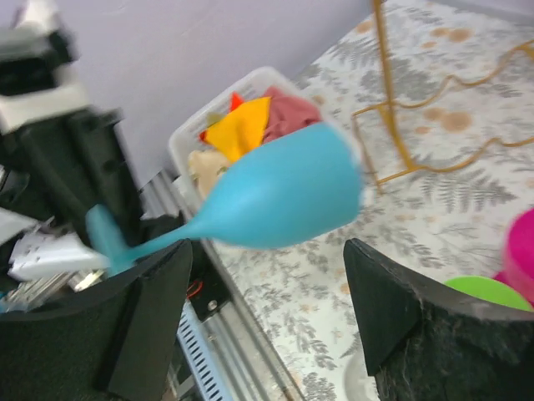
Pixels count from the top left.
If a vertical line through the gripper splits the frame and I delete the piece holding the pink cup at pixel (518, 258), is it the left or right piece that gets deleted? right
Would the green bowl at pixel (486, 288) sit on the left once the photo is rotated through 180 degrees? yes
